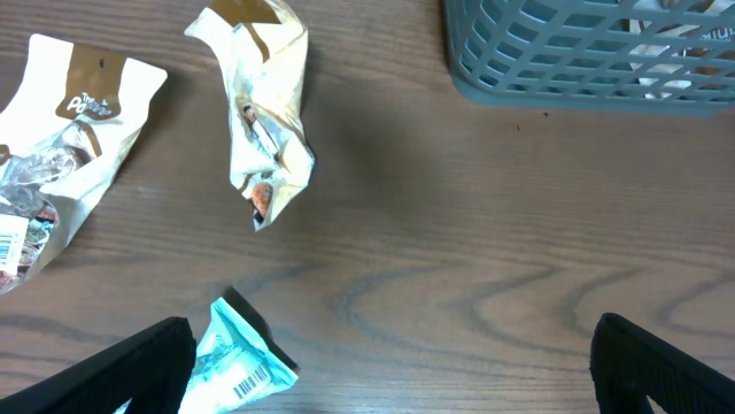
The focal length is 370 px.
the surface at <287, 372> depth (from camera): 27.9 centimetres.
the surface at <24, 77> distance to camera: 32.9 centimetres.
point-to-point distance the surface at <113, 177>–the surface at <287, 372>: 21.5 centimetres.
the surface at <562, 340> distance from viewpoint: 32.9 centimetres.
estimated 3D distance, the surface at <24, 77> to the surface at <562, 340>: 53.2 centimetres.
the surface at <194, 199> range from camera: 32.5 centimetres.
